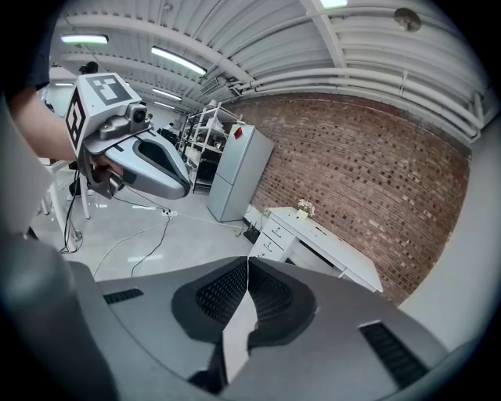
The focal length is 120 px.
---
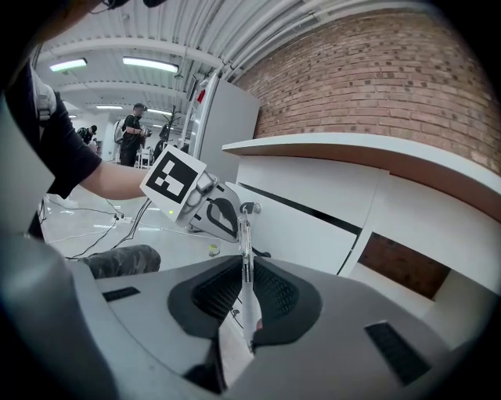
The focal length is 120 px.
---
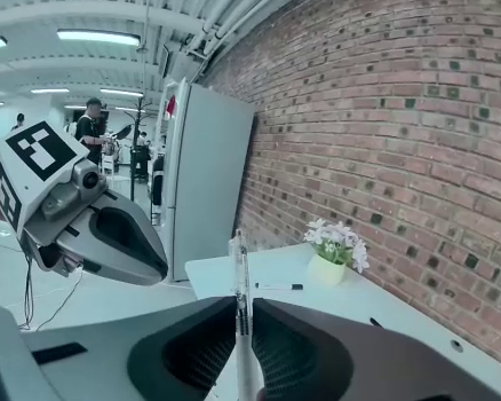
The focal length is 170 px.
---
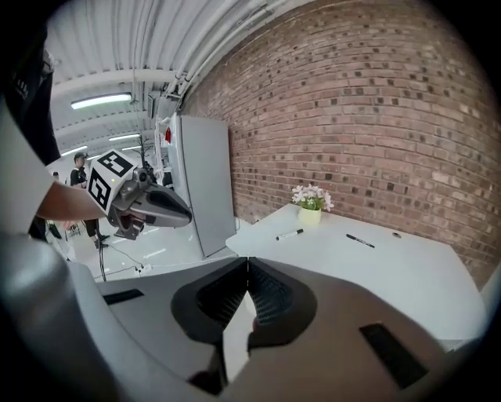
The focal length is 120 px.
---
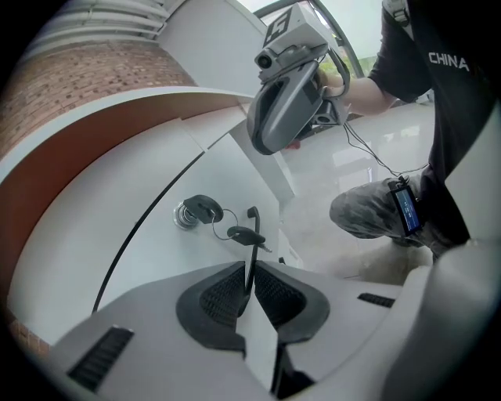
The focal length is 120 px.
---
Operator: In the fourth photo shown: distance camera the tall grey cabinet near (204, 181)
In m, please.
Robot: About 1.15 m.
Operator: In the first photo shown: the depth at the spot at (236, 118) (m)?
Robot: About 2.63 m.
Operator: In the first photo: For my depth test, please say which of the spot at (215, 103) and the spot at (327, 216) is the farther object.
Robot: The spot at (215, 103).
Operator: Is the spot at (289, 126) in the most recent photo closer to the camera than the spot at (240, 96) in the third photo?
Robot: Yes.
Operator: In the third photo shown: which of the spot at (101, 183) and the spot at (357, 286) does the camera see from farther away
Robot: The spot at (357, 286).
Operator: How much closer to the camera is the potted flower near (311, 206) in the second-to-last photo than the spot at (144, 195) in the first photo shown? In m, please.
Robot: 1.07 m.
